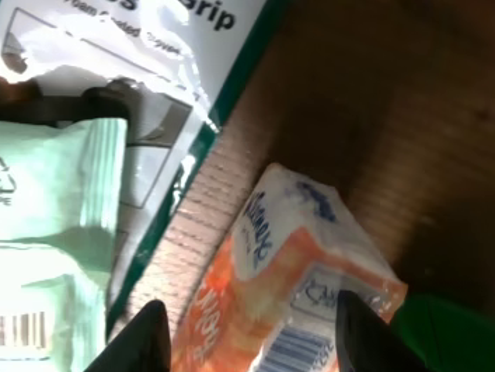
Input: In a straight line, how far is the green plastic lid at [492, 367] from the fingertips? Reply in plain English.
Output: The gap from the gripper tips to the green plastic lid at [492, 367] is around 74 mm.
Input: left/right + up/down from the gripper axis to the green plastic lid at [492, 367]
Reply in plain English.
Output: The in-plane displacement from the gripper axis to the green plastic lid at [492, 367] amounts to 67 mm right and 27 mm down.
